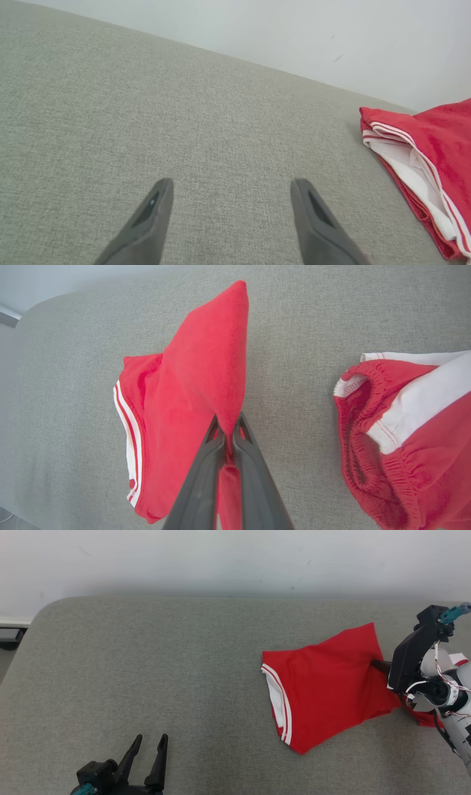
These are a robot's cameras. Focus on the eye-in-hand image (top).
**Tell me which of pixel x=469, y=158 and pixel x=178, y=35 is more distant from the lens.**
pixel x=178, y=35

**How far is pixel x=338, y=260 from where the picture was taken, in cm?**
6.8 cm

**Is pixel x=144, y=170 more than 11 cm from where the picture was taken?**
yes

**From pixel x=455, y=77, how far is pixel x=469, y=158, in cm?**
49.3 cm

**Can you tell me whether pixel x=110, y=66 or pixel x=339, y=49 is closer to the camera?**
pixel x=110, y=66

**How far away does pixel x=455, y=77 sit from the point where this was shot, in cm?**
65.7 cm

